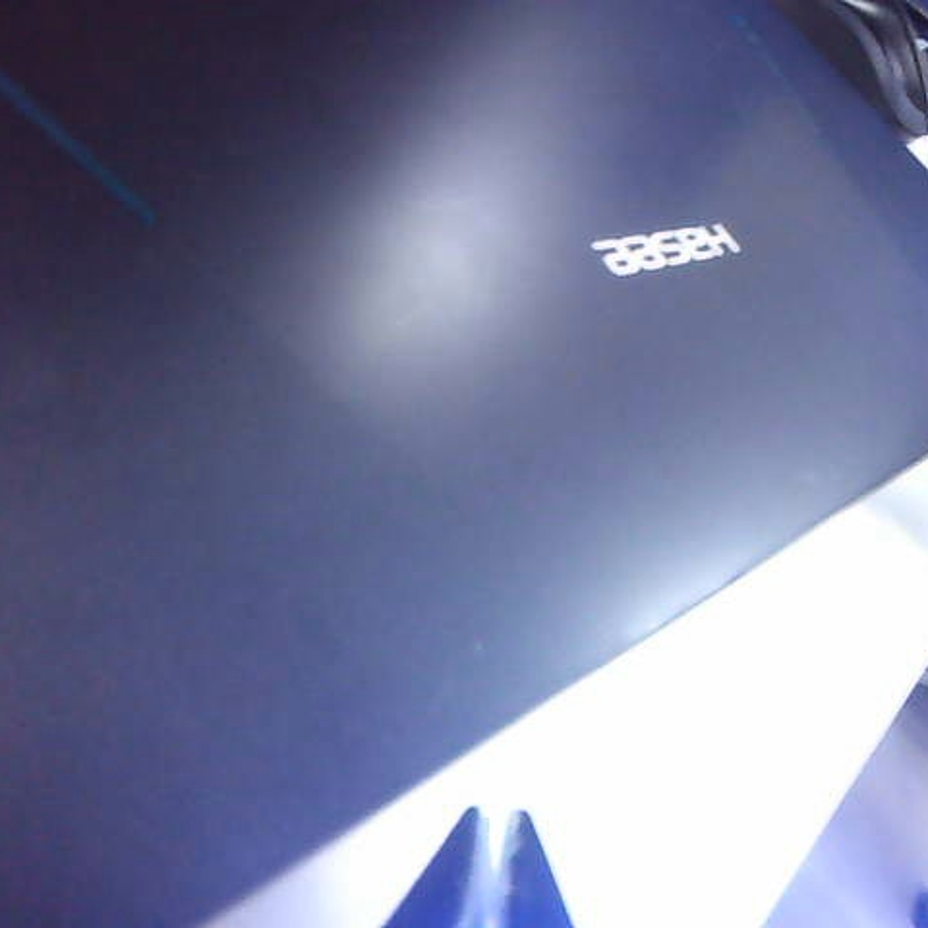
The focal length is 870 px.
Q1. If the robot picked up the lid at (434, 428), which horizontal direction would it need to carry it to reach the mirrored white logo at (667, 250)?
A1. right

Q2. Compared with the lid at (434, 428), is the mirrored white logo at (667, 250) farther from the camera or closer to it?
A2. farther

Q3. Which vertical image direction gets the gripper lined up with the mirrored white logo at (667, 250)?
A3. up

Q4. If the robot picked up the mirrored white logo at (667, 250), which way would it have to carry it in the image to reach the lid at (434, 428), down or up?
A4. down

